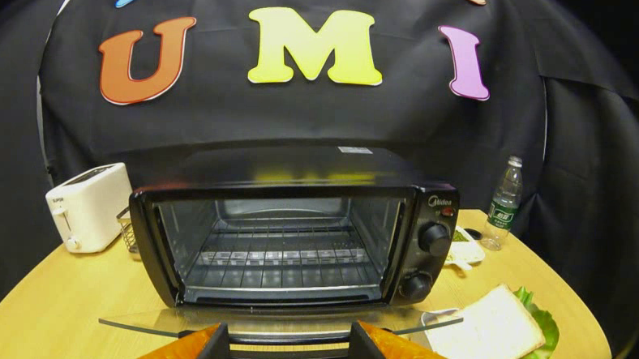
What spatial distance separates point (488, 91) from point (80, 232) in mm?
1110

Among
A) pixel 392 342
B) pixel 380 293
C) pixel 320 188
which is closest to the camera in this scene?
pixel 392 342

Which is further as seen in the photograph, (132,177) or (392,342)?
(132,177)

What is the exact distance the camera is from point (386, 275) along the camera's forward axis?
269mm

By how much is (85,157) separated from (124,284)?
541mm

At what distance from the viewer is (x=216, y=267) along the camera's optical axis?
304 mm

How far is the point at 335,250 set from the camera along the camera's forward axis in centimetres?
36.8

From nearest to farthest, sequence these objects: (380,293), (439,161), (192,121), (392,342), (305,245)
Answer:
1. (392,342)
2. (380,293)
3. (305,245)
4. (192,121)
5. (439,161)

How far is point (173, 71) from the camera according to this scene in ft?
1.765

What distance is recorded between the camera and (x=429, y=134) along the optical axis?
2.170 feet

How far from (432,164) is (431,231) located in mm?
510

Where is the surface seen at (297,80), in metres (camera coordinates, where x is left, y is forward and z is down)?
(0.047, 0.589, -0.276)

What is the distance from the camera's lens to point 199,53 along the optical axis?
1.770 feet

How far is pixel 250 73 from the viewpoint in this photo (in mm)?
569

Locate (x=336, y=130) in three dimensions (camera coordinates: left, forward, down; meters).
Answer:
(-0.042, 0.626, -0.136)

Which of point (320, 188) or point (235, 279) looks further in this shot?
point (235, 279)

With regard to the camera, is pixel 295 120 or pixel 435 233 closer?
pixel 435 233

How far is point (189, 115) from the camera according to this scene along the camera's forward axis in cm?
56.7

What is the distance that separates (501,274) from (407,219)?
308mm

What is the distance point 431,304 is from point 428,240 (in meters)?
0.149

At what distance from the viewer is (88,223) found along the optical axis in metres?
0.336

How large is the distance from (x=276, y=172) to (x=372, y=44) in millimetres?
560

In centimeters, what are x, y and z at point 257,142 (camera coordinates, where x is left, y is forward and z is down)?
(14.5, 60.5, -10.5)
